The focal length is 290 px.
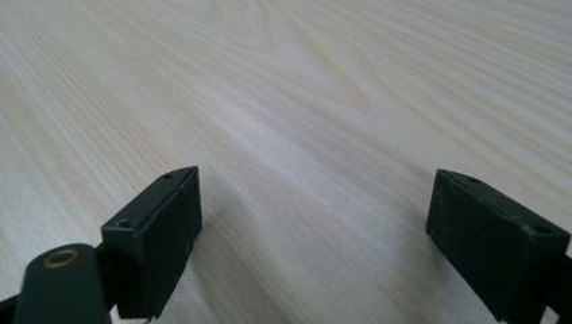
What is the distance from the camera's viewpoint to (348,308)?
0.297 ft

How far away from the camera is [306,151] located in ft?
0.387

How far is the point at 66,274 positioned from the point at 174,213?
0.080 ft

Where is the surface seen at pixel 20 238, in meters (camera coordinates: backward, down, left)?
(-0.101, 0.027, 0.092)

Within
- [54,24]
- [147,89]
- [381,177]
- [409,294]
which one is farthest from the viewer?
[54,24]

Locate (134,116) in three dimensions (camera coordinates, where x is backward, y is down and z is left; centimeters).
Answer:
(-12.7, -2.0, 6.6)

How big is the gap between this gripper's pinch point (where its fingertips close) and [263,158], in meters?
0.020

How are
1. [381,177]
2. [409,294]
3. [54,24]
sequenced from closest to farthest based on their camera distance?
[409,294], [381,177], [54,24]

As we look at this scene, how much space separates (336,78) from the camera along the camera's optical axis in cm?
13.7

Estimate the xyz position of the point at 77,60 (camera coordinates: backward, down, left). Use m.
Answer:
(-0.144, -0.050, 0.103)

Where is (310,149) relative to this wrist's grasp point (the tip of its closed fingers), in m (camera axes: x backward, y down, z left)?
(-0.006, -0.012, -0.001)

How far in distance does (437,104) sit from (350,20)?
6.7 centimetres

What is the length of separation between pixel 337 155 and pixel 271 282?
0.176 ft

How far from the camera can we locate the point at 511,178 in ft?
0.367

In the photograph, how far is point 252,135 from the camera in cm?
12.2

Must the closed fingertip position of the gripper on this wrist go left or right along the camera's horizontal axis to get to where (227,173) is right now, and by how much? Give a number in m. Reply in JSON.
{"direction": "left", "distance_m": 0.031}

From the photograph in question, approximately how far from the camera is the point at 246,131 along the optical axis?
0.402 ft

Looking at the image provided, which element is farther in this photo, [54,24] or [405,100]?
[54,24]

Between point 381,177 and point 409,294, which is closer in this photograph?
point 409,294

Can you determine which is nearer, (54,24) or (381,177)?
(381,177)

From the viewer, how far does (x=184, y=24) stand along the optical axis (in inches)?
6.16

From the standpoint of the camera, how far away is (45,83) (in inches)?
5.40

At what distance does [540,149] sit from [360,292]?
0.096m

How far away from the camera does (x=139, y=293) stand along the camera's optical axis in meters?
0.061

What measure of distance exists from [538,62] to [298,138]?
12.6 cm

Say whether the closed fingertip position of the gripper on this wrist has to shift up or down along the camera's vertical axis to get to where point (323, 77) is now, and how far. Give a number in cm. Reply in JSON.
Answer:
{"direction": "up", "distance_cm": 4.6}

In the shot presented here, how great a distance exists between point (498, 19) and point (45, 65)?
23.6 centimetres
